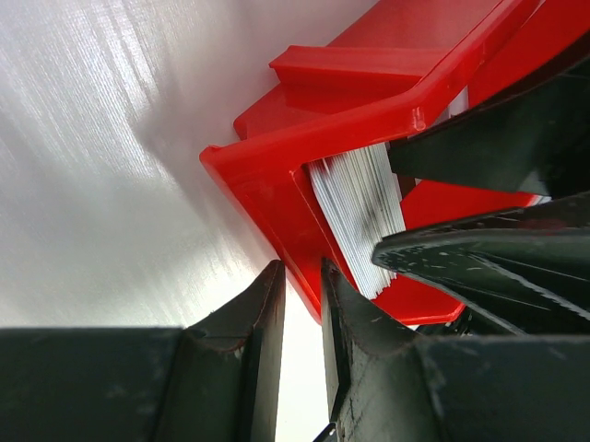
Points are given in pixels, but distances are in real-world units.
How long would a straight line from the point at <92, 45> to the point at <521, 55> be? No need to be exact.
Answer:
Approx. 213 millimetres
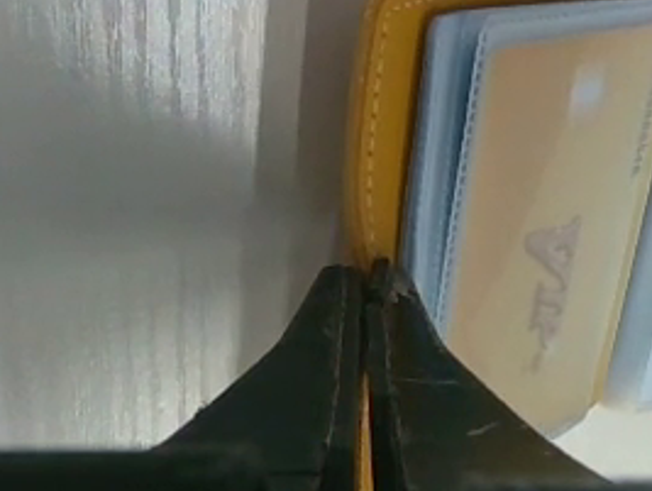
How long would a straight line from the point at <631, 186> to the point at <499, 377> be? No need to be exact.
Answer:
Approx. 43 millimetres
